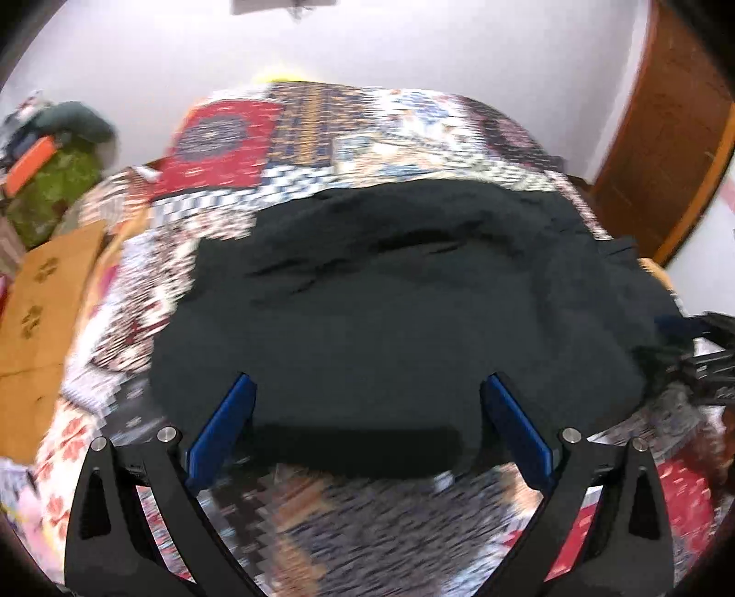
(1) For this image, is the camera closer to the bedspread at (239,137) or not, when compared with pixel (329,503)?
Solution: Nope
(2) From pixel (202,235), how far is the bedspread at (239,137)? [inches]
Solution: Approximately 6.4 inches
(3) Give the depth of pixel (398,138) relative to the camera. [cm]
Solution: Approximately 38.2 centimeters
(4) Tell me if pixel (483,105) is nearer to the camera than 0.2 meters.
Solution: Nope
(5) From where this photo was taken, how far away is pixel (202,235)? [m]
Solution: Approximately 0.263 meters
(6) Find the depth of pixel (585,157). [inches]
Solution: Approximately 55.2 inches
